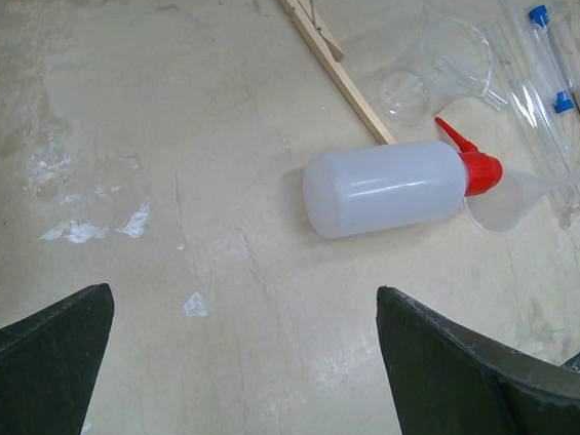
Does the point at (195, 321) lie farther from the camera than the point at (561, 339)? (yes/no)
No
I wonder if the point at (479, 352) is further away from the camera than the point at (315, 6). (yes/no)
No
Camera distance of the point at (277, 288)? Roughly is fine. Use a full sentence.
The camera is separated from the point at (277, 288) by 32 cm.
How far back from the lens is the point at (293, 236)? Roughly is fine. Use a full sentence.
The point at (293, 236) sits 33 cm from the camera.
